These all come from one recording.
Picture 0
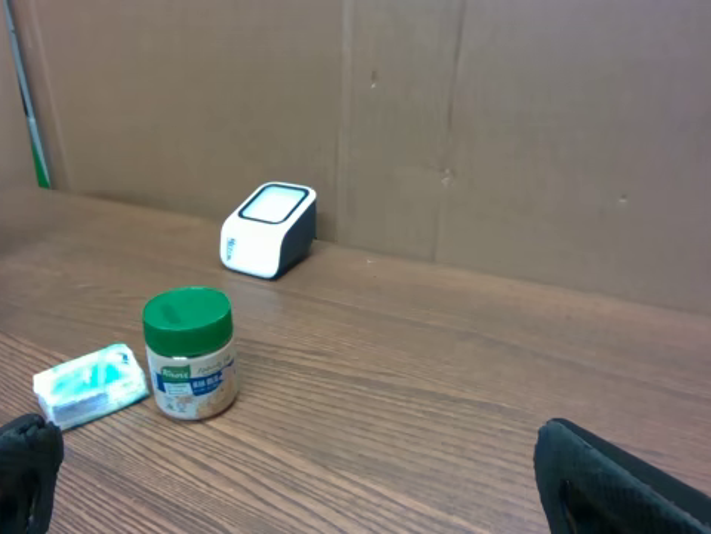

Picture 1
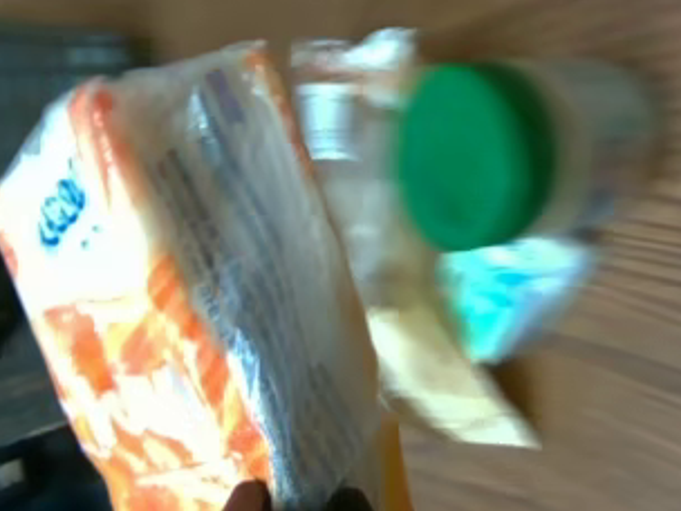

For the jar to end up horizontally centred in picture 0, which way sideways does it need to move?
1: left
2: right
2
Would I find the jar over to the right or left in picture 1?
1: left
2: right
2
